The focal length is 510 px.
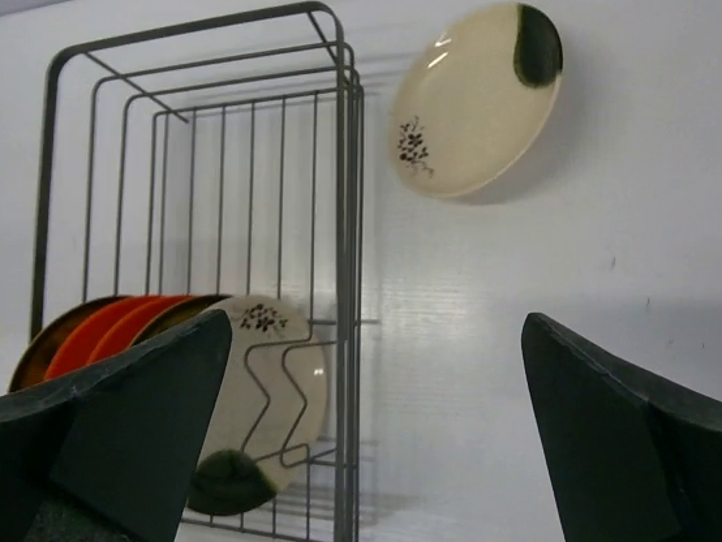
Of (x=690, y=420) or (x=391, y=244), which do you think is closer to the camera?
(x=690, y=420)

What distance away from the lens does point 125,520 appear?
9.8 cm

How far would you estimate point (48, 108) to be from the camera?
0.410 m

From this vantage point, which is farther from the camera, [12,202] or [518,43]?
[12,202]

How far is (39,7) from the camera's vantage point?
0.585 metres

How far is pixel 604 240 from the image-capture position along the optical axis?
357 millimetres

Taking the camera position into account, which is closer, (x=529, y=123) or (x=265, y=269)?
(x=529, y=123)

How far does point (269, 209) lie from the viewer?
0.457m

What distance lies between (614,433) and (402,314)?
32.3 centimetres

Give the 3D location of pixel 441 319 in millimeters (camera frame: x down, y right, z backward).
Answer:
(38, 63, -397)

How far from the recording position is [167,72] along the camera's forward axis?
1.673 ft

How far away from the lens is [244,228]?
1.527ft

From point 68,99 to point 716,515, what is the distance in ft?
2.117

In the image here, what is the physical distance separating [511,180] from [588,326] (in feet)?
0.398

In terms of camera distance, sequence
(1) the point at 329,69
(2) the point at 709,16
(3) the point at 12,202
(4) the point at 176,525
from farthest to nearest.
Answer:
(3) the point at 12,202 > (1) the point at 329,69 > (2) the point at 709,16 > (4) the point at 176,525

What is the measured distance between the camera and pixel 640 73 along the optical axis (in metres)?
0.354

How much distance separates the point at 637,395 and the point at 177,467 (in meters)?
0.098

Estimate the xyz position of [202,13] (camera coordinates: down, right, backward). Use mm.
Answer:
(-251, -154, -500)

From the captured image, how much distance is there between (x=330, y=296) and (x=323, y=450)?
12.6 cm

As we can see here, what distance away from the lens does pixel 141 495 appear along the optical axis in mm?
104

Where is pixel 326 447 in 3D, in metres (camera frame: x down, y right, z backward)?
(0.145, -0.028, -0.425)

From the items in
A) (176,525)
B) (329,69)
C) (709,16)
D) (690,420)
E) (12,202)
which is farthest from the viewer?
(12,202)

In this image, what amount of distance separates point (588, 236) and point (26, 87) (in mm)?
605
